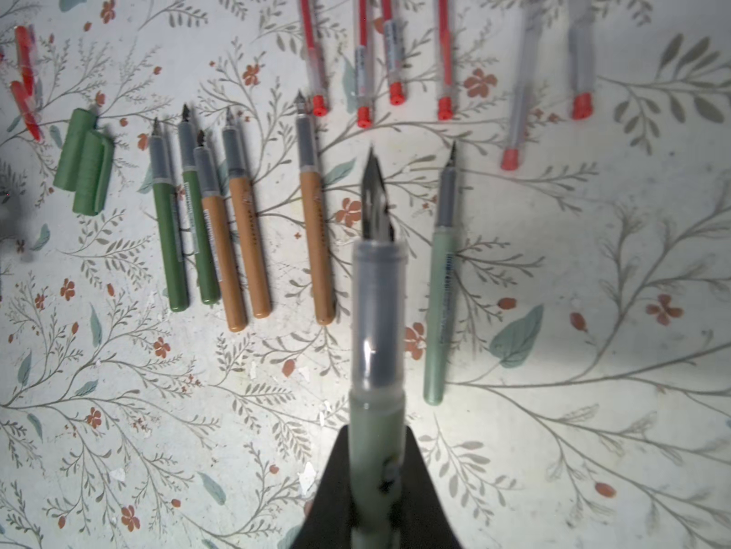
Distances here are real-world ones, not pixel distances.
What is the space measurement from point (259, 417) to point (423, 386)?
4.24 inches

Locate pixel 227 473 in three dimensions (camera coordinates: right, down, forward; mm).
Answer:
(-89, 121, 207)

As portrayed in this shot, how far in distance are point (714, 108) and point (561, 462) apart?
0.16 m

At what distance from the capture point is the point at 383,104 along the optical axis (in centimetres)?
16.7

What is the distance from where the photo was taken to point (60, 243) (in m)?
0.26

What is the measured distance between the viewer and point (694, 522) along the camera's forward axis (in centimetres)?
12.5

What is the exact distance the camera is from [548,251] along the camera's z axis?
0.14 meters

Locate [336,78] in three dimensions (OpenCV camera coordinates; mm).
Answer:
(-16, -105, 176)

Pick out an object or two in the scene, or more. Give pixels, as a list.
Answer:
- pale-green pen (378, 332)

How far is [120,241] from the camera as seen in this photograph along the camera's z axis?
236 mm

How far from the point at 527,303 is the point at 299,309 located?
125 millimetres

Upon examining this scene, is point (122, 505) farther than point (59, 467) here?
No

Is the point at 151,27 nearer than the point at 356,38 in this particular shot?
No

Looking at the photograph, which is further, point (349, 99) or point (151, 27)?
point (151, 27)

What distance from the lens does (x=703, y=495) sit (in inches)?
4.87

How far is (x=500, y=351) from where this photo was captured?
0.490 ft

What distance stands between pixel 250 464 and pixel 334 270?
12.9 centimetres

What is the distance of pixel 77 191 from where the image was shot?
0.765 feet
